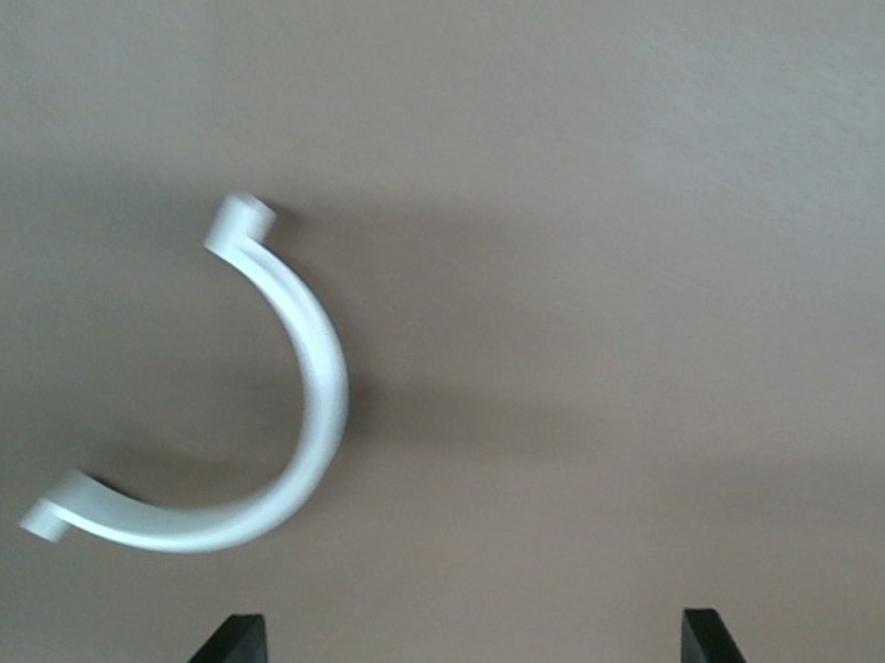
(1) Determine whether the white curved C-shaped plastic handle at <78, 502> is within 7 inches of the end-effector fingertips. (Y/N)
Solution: N.
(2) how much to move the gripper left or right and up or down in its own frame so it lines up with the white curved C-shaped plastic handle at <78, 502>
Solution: Left: 8.2 inches; down: 0.9 inches.
